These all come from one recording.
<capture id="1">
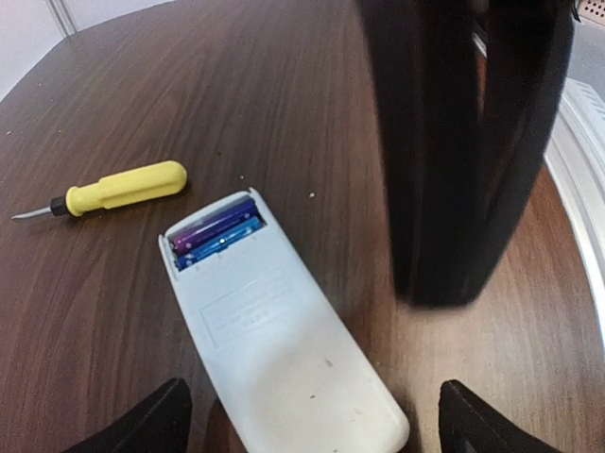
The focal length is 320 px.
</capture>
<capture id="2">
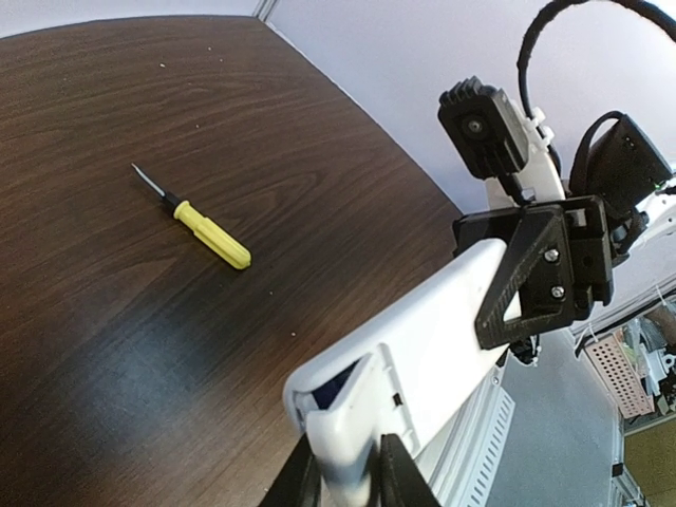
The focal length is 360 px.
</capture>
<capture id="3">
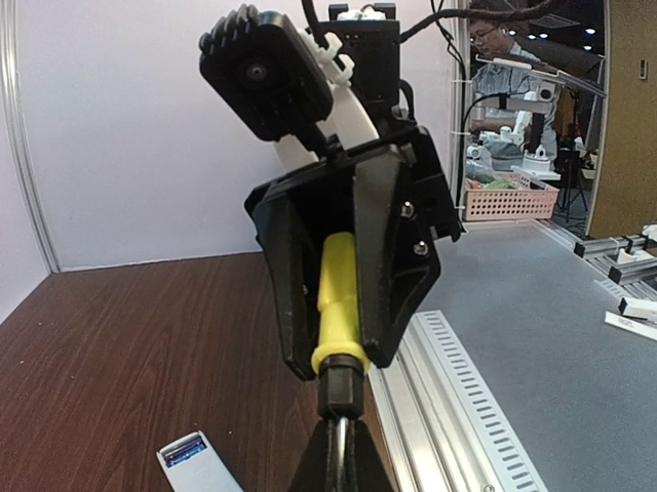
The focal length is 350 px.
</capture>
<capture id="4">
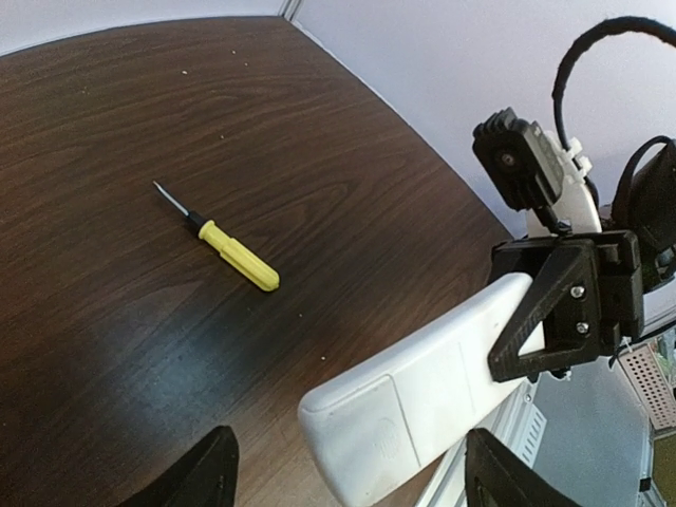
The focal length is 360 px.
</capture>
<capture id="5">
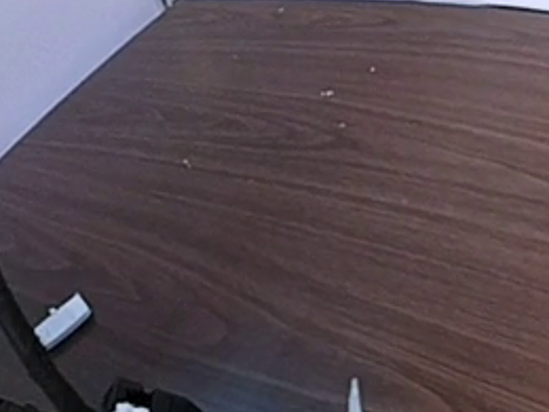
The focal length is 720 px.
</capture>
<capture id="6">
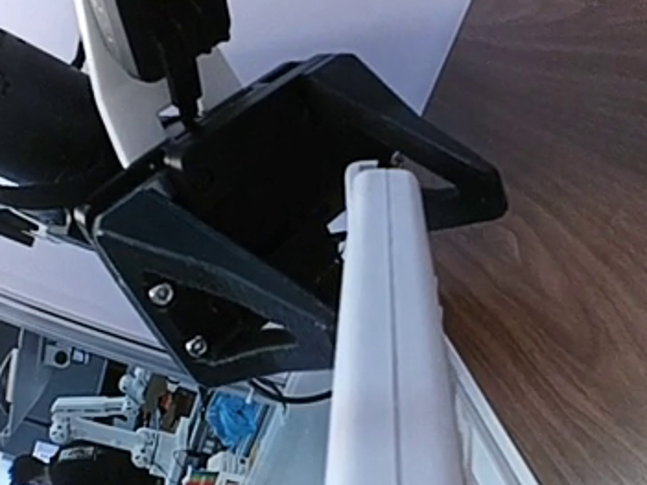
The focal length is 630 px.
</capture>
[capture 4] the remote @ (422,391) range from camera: 0.126 meters
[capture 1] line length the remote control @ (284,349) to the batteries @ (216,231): 0.063 meters
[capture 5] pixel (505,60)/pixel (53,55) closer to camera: pixel (505,60)
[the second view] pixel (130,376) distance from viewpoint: 0.210 meters
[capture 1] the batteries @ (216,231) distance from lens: 0.141 meters
